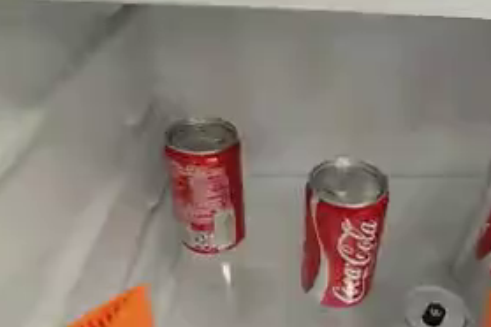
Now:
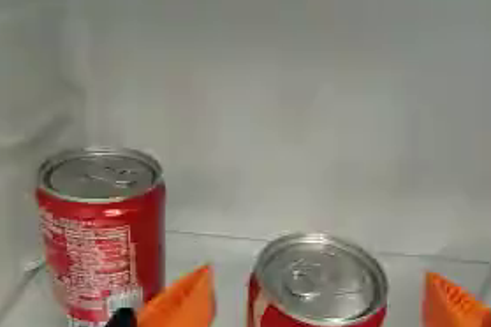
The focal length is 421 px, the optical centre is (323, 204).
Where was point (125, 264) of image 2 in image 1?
[223, 192]
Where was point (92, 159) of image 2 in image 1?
[192, 126]
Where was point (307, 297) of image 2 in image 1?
[341, 194]
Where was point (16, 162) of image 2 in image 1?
[138, 135]
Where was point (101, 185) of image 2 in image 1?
[203, 142]
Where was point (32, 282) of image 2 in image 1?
[155, 214]
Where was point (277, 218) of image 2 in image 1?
[312, 157]
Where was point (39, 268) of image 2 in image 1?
[158, 205]
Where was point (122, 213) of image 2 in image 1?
[218, 159]
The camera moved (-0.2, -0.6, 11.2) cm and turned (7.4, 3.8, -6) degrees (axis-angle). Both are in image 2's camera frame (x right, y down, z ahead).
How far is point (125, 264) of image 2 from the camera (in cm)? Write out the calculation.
Same point in image 1: (223, 192)
Lens distortion: small
Corrected for the turn = (223, 192) rotated by (-7.4, -3.8, 6) degrees = (192, 235)
Shift in x = 192 - 125 = 67 px
Pixels from centre = 192 - 323 = -131 px
Depth = (focal length × move right - pixels from centre × move ahead) / shift = (421 × (-0.2) - (-131) × 11.2) / 67 = (-84.2 - (-1467.2)) / 67 = 1383 / 67 = 20.6 cm
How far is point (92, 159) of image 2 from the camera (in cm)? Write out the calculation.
Same point in image 1: (192, 126)
Lens distortion: small
Corrected for the turn = (192, 126) rotated by (-7.4, -3.8, 6) degrees = (169, 165)
Shift in x = 169 - 92 = 77 px
Pixels from centre = 169 - 323 = -154 px
Depth = (focal length × move right - pixels from centre × move ahead) / shift = (421 × (-0.2) - (-154) × 11.2) / 77 = (-84.2 - (-1724.8)) / 77 = 1640.6 / 77 = 21.3 cm
